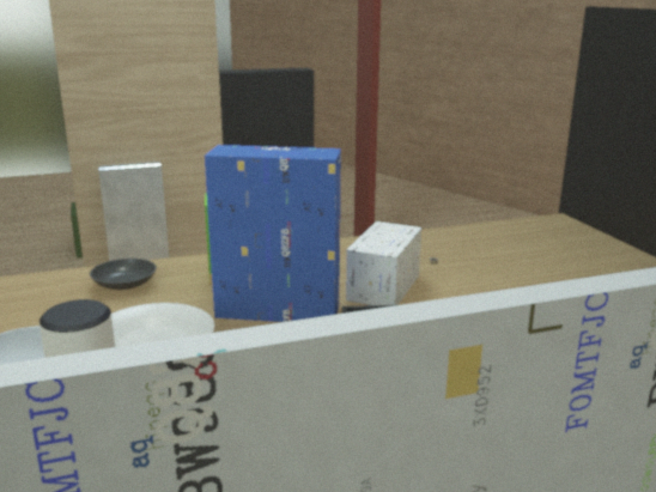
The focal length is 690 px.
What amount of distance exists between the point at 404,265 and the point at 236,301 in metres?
0.238

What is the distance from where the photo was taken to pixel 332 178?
2.739 ft

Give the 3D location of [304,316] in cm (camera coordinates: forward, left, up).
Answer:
(90.5, 3.1, -9.3)

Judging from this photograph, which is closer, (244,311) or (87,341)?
(87,341)

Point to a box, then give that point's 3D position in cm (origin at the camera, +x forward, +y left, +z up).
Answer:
[274, 231], at (86.8, 6.7, 1.8)

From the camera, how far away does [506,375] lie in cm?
37.7

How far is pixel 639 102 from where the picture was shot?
1135 millimetres

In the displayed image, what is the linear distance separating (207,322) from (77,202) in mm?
1673

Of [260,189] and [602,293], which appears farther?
[260,189]

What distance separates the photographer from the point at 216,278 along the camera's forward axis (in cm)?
90.1

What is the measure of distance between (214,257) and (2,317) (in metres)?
0.302

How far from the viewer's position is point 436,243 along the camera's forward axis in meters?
1.195

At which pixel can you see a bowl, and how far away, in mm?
[122, 273], 1052 mm

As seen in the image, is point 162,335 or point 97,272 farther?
point 97,272

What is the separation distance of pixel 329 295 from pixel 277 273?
0.241 ft

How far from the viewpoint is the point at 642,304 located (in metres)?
0.392

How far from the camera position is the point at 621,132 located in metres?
1.180

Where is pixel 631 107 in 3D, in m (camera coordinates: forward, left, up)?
(1.153, -0.507, 0.232)

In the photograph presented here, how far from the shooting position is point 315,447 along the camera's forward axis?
13.83 inches
